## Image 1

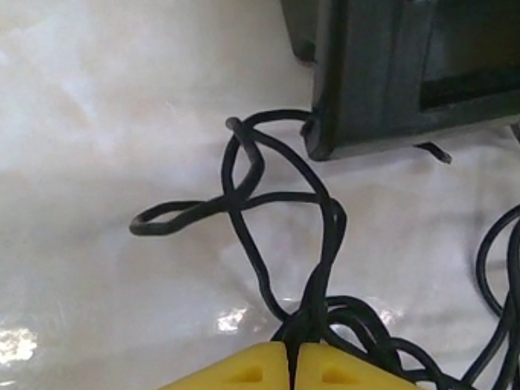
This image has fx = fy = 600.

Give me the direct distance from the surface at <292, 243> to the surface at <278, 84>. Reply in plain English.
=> 3.2 cm or so.
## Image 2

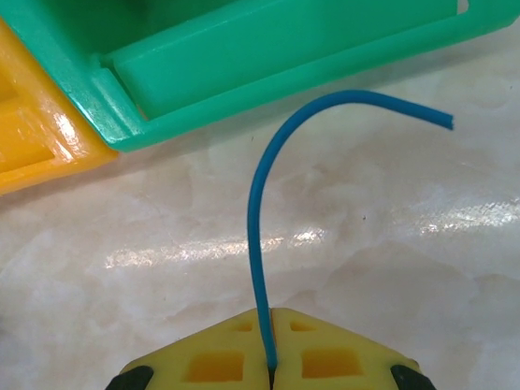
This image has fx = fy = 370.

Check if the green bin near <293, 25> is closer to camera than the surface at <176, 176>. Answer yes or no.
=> Yes
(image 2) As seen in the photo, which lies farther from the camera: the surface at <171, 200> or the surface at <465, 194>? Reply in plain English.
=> The surface at <171, 200> sits farther back.
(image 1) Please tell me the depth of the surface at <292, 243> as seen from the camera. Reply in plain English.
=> The surface at <292, 243> sits about 11.5 cm away.
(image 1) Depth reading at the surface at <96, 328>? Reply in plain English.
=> Around 10.6 cm.
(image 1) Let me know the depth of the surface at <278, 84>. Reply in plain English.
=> It's about 12.1 cm away.
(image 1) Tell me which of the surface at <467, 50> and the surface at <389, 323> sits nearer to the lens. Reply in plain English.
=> I'd say the surface at <467, 50>.
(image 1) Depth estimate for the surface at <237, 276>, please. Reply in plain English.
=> The camera is 11.2 cm from the surface at <237, 276>.
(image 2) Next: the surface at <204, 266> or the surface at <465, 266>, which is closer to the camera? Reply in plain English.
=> That would be the surface at <465, 266>.
